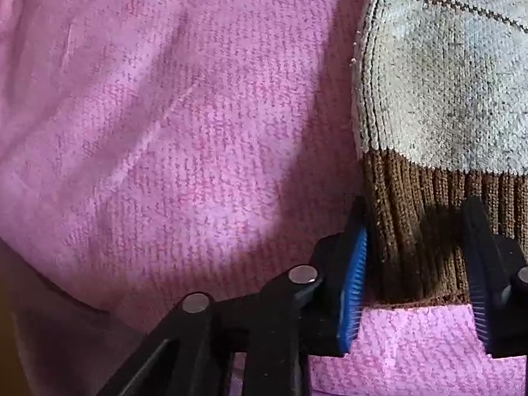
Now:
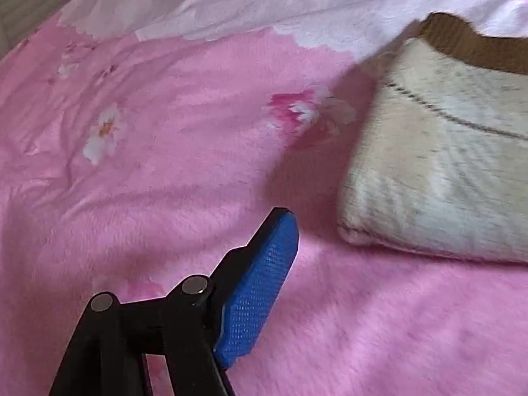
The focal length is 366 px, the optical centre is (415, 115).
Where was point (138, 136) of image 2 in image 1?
out of view
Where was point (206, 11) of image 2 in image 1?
out of view
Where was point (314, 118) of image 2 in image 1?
out of view
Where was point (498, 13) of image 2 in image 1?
out of view
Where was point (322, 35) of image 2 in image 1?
out of view
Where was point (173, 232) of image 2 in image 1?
out of view
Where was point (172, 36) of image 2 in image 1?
out of view
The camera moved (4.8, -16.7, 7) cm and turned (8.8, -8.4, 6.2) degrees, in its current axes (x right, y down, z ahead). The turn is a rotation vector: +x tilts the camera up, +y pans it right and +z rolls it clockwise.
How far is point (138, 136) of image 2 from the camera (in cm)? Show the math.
In image 1: out of view, so can't triangulate
Depth by eye ≈ 21.9 cm
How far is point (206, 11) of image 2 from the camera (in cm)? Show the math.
In image 1: out of view, so can't triangulate
Depth by eye ≈ 36.0 cm
